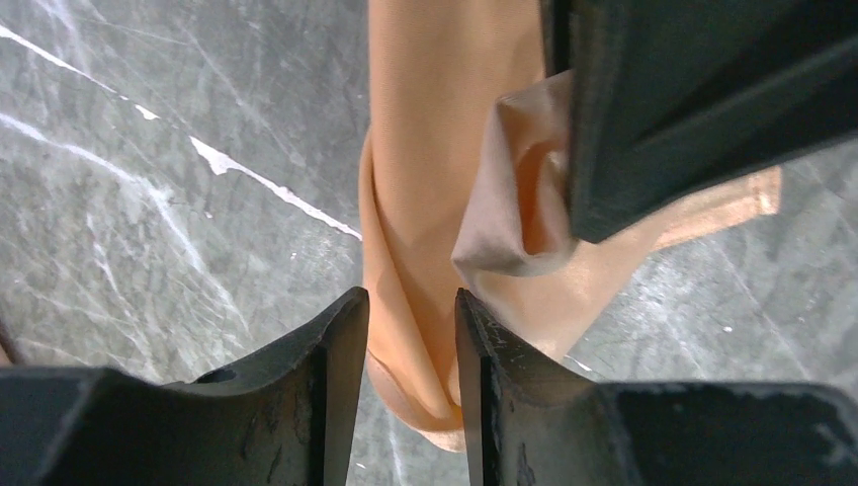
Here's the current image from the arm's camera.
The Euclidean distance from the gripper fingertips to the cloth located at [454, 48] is 8.4 centimetres.
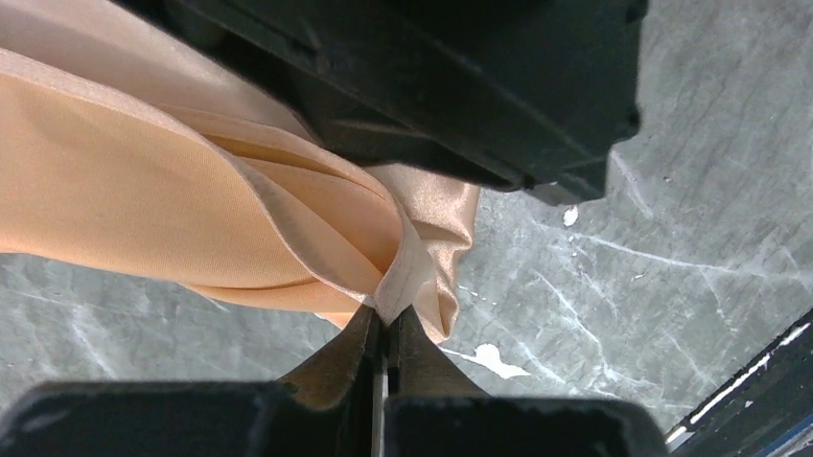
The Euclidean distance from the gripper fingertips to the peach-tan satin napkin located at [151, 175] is 9.4 centimetres.
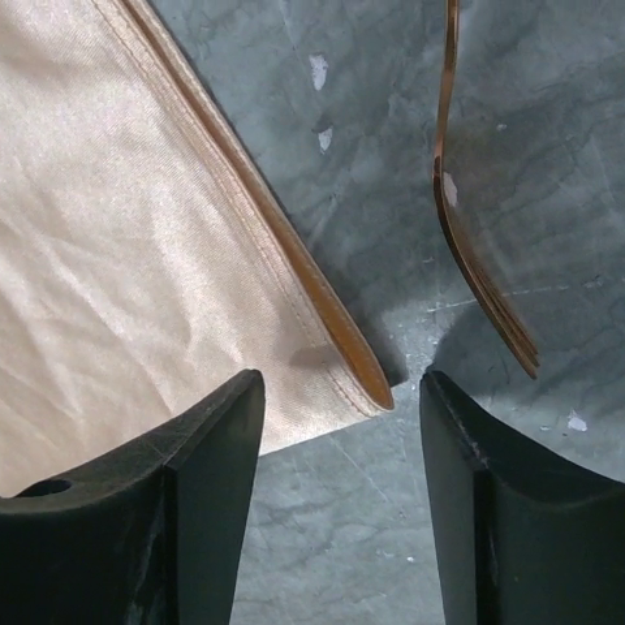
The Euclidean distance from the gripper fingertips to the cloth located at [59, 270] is 10.5 centimetres.
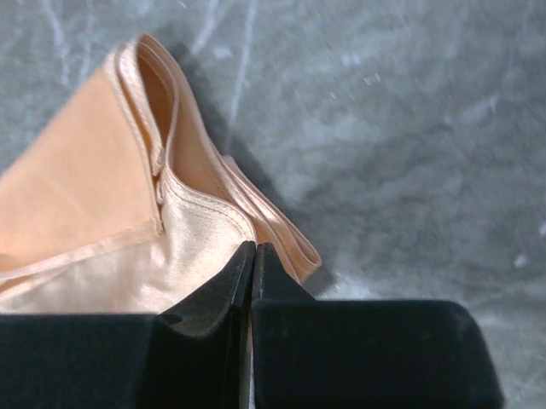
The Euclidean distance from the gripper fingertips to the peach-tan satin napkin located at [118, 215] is 9.1 centimetres.
